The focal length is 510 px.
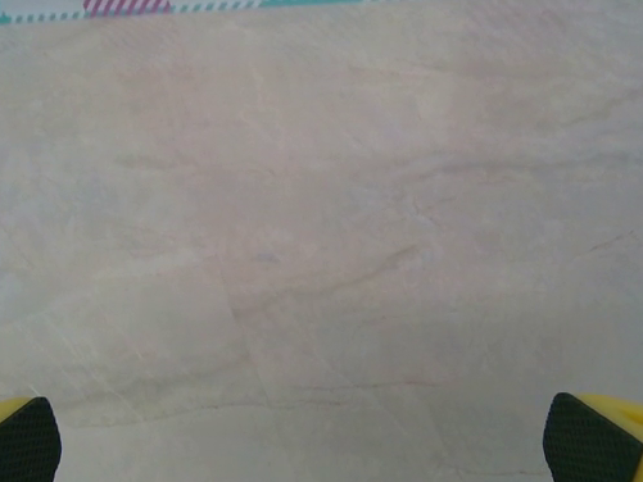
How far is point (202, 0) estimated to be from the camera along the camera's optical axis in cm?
43.9

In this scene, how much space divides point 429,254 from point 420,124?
0.10 m

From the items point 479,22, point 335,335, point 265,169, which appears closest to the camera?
point 335,335

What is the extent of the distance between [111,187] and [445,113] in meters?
0.21

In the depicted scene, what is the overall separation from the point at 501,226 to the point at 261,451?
0.16 meters

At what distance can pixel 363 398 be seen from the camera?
0.21m

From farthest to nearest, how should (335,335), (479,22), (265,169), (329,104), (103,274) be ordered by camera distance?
(479,22) > (329,104) > (265,169) > (103,274) > (335,335)

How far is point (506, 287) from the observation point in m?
0.23

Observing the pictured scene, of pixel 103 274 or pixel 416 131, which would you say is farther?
pixel 416 131

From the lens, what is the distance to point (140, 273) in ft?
0.84

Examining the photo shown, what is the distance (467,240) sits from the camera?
25.2 cm

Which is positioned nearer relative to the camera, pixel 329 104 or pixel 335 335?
pixel 335 335

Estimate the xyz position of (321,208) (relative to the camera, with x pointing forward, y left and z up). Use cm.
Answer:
(27.3, 0.0, 1.8)

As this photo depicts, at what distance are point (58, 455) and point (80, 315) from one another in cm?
16.7

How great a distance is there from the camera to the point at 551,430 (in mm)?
95

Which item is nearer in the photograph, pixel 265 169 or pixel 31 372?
pixel 31 372

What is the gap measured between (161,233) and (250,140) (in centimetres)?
8.3

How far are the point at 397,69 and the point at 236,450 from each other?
258 millimetres

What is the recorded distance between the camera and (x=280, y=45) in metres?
0.37

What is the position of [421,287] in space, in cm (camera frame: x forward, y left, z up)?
(23.8, -4.6, -2.2)

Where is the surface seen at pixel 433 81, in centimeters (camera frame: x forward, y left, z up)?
(33.0, -7.2, 10.4)

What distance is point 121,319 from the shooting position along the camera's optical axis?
24.1 centimetres

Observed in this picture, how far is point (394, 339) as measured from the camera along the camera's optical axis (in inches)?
8.80
